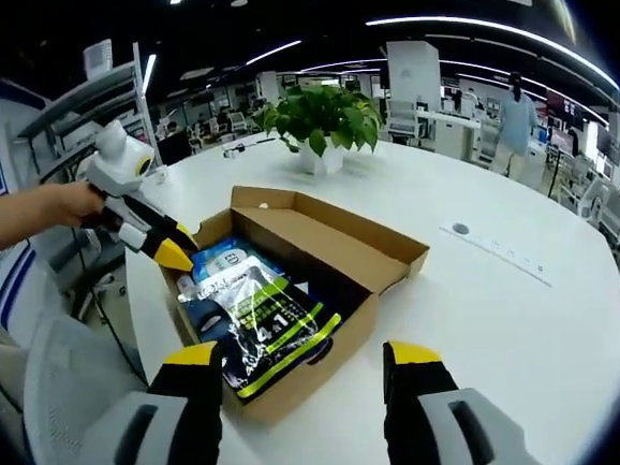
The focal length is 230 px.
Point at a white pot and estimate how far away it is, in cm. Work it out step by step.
Location: (325, 164)
Endpoints: (300, 160), (344, 153)
Apparent span = √((344 − 300)² + (160 − 153)²) = 45 px
True span ≈ 14.2 cm
Distance from the camera = focal length × true span / apparent span = 230 × 14.2 / 45 = 72.6 cm
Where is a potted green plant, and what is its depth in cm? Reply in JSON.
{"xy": [327, 118], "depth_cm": 54.1}
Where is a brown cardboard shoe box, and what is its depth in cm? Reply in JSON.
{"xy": [363, 269], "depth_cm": 25.8}
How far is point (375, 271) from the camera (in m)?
0.26
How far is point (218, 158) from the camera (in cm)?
115.4
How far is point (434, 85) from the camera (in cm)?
352.6
